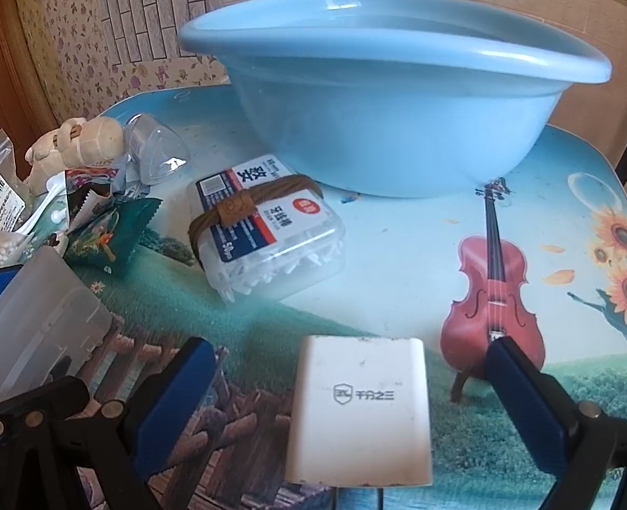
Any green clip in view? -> No.
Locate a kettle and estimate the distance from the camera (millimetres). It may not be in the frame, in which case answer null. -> null
Point to the picture-printed table, then give the depth in millimetres. It may not be in the frame, in which case answer null. -> (593,365), 94 mm
Give the pixel coordinates of the white wall charger. It may not be in the frame, in which case answer null. -> (361,410)
